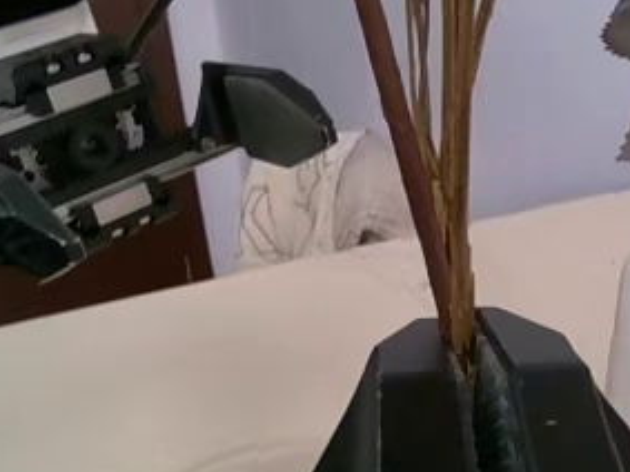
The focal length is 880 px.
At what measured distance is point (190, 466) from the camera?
1.461 feet

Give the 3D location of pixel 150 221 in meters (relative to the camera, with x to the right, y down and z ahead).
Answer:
(-0.052, -0.004, 0.286)

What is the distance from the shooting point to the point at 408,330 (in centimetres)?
8.5

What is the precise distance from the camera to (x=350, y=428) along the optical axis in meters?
0.073

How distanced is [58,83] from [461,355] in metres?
0.208

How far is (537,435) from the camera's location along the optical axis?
0.068 metres

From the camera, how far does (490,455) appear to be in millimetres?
74

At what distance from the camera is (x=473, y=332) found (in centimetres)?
8.7

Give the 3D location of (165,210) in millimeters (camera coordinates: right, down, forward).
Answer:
(-47, -8, 286)

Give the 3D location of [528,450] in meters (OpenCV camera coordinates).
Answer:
(0.017, 0.017, 0.067)

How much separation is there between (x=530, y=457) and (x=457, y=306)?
2.5cm

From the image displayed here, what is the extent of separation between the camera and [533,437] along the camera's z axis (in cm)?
6.8

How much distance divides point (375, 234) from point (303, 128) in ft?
3.268

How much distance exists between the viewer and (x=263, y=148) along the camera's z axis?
0.863 feet

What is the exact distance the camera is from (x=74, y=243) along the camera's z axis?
0.209 m
